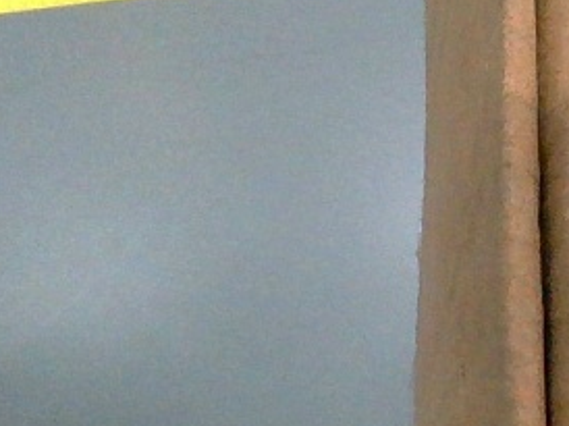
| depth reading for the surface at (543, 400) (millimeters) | 75 |
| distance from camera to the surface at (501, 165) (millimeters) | 83 |
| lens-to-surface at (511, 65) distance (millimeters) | 86 |
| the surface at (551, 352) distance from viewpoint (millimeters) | 77 |
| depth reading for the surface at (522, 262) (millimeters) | 78 |
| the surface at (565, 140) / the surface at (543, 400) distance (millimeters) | 26 |
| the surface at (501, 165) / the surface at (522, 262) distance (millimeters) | 11 |
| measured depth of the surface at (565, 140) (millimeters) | 82 |
